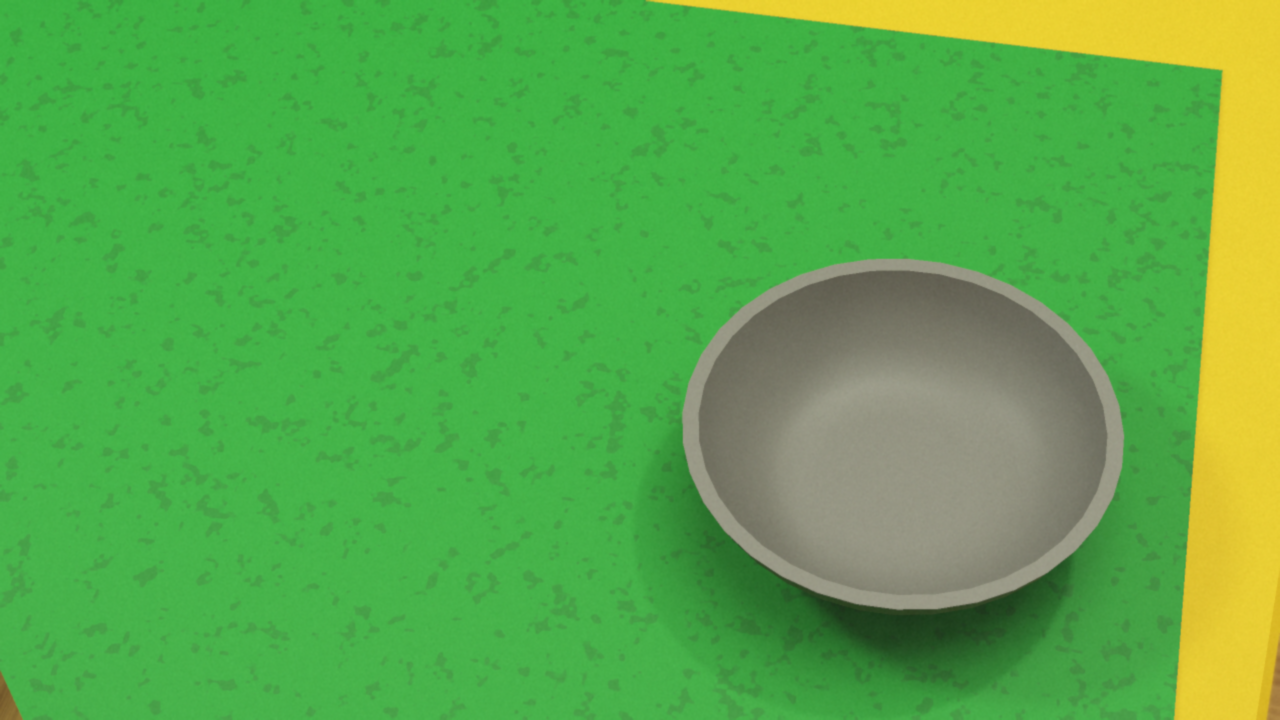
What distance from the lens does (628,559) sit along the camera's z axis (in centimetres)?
44.6

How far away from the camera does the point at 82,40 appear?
540mm

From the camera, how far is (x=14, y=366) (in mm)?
480

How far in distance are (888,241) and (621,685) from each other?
121 mm

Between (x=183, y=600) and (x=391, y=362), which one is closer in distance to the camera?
(x=183, y=600)

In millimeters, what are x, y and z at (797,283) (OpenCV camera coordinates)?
(31, -15, 459)

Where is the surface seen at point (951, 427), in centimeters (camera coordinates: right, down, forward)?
(6.1, 1.3, 45.9)

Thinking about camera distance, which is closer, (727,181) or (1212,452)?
(1212,452)

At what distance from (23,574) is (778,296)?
154 millimetres

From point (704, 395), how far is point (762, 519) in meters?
0.026

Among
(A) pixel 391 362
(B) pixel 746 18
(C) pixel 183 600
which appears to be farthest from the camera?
(B) pixel 746 18

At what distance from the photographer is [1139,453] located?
0.458m

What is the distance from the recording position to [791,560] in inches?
17.06

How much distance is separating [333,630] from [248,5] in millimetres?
174

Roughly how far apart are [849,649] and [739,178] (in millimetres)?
120

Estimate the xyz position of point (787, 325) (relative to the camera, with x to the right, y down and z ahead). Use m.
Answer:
(0.029, -0.007, 0.460)

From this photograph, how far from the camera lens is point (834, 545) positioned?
0.442m

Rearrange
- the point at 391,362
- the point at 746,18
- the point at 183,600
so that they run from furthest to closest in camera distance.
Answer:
the point at 746,18
the point at 391,362
the point at 183,600

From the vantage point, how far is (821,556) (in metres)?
0.440

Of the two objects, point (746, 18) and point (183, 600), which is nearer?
point (183, 600)

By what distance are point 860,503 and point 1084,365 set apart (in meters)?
0.050

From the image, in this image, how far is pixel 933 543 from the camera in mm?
442

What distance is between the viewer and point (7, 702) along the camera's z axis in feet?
1.331
